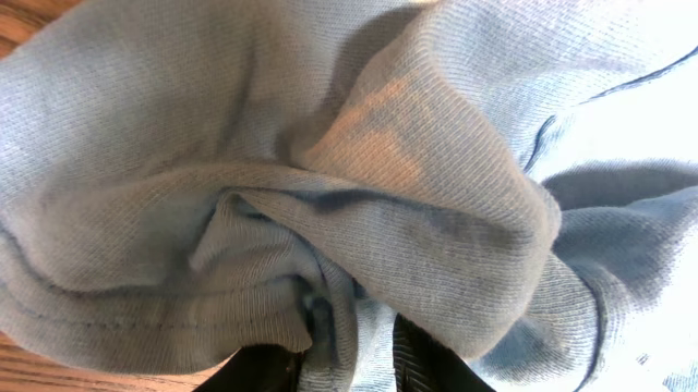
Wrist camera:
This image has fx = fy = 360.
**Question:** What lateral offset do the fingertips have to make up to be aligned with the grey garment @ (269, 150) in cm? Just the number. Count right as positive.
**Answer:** -1.7

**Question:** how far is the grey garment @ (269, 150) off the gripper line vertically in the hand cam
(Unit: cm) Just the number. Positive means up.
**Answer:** 4.7

